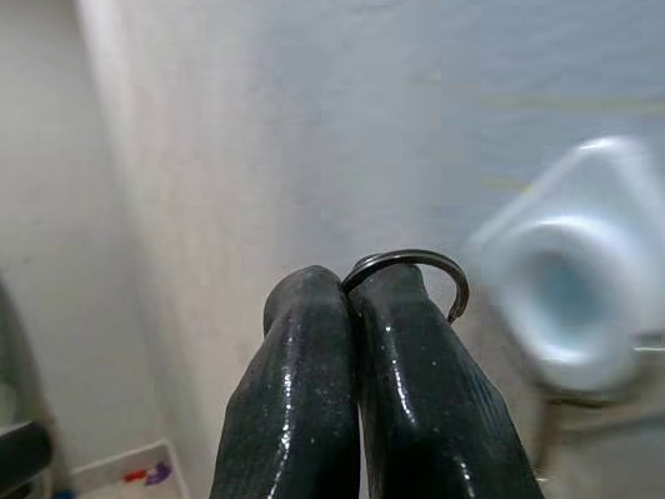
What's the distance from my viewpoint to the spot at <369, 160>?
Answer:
The distance between the lens and the spot at <369, 160> is 0.172 m.
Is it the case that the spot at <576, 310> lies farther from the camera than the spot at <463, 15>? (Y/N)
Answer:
N
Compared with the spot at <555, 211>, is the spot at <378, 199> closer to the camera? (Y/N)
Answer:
N
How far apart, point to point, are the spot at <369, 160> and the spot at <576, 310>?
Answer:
The distance from the spot at <369, 160> to the spot at <576, 310> is 0.091 m.
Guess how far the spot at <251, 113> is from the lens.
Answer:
In camera coordinates, the spot at <251, 113> has a depth of 0.270 m.
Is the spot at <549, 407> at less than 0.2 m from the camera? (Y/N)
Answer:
Y
